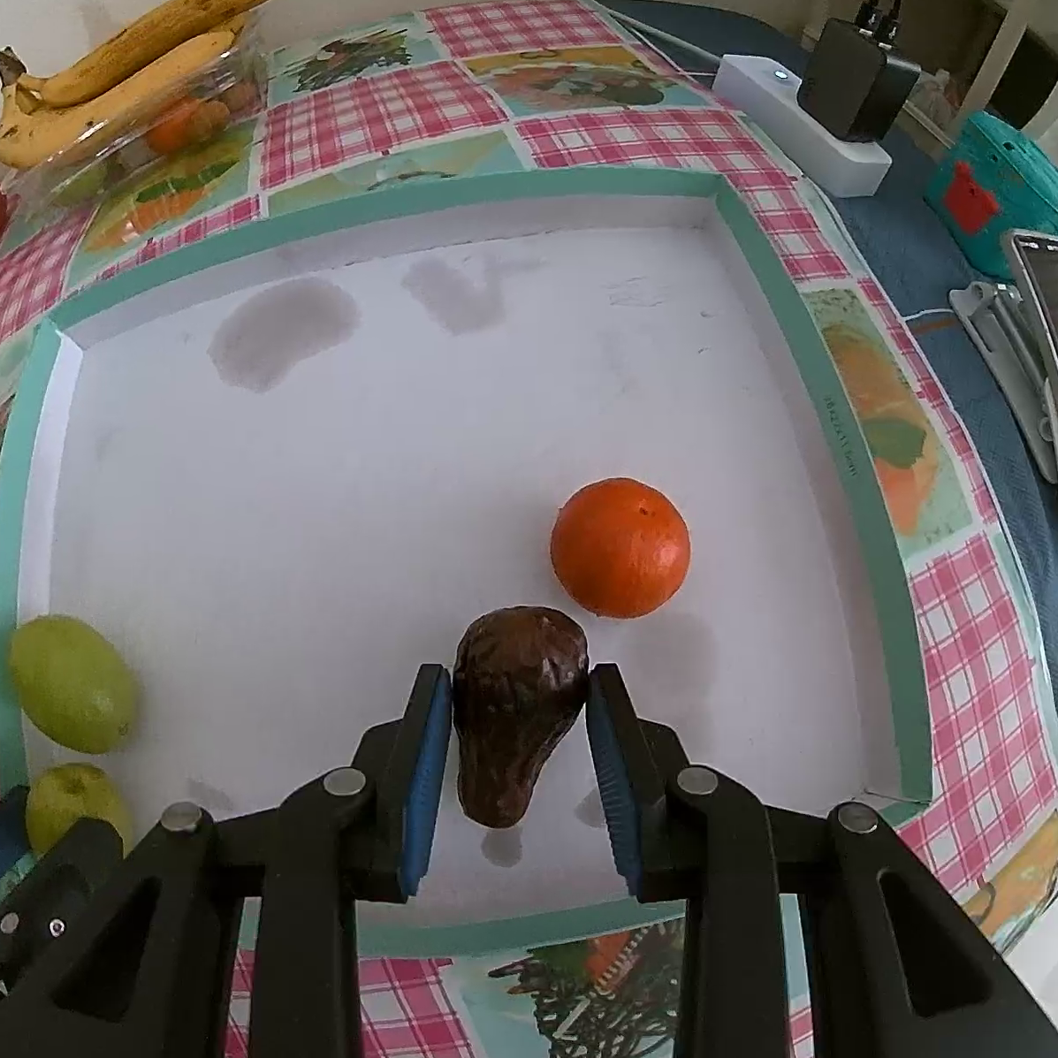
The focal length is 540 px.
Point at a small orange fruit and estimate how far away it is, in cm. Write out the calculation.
Position in the image: (620, 545)
Edges: (570, 498), (670, 598)
Apparent size = √((670 - 570)² + (598 - 498)²) = 141 px
Real size ≈ 3.5 cm
Distance = focal length · real size / apparent size = 540 · 3.5 / 141 = 13.4 cm
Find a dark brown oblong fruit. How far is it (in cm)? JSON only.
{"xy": [522, 661], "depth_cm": 11.3}
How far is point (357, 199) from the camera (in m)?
0.17
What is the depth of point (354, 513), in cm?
15.8
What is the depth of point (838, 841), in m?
0.06
